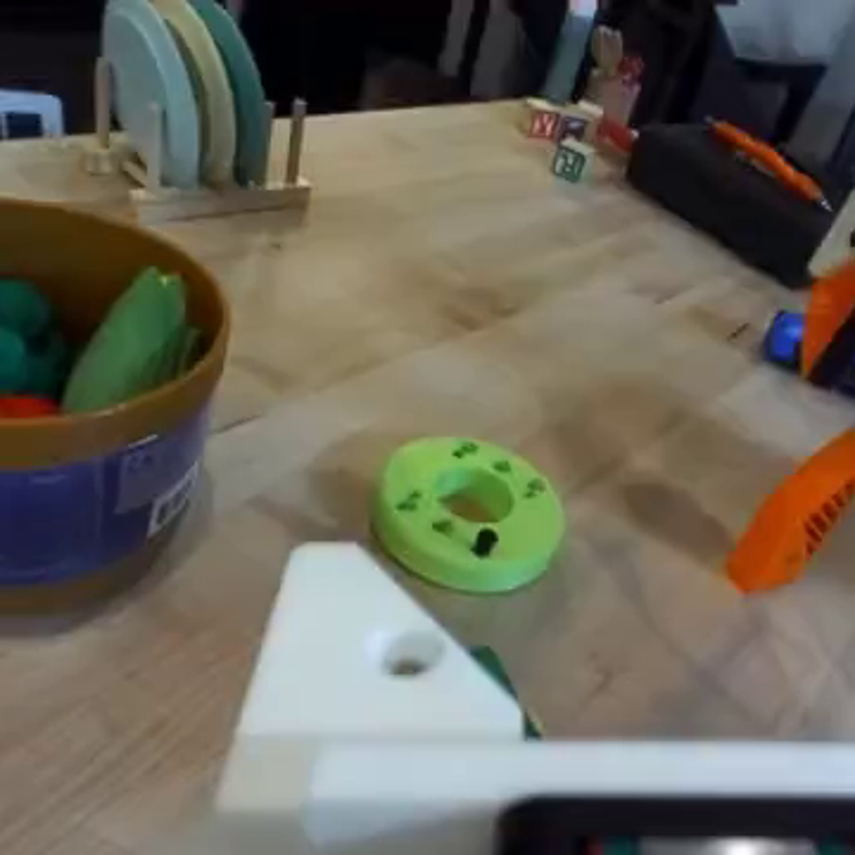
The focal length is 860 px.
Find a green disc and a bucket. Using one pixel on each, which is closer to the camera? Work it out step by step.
Green disc: pixel (466, 502), depth ≈ 42.6 cm
Bucket: pixel (1, 514), depth ≈ 26.5 cm
Compare the depths: 26.5 < 42.6
Answer: bucket
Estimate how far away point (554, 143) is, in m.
0.938
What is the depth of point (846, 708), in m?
0.392
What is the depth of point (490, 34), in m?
3.038
